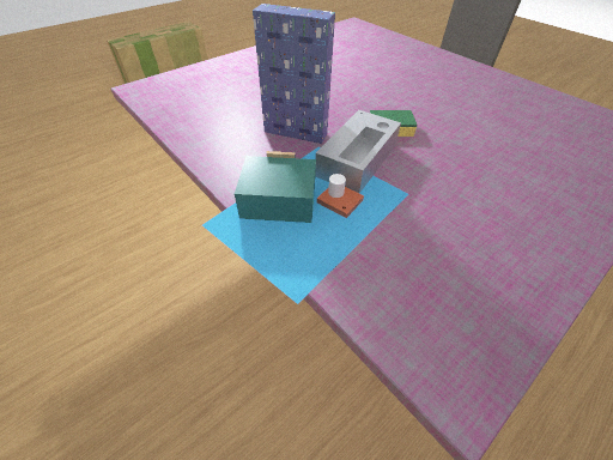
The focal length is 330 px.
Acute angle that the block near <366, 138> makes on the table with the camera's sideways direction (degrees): 58°
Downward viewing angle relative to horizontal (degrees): 49°
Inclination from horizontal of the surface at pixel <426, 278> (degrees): 0°
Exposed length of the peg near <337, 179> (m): 0.032 m
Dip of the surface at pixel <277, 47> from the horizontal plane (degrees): 90°
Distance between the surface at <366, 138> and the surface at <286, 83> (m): 0.202 m
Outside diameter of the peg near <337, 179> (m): 0.030 m
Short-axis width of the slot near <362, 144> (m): 0.044 m
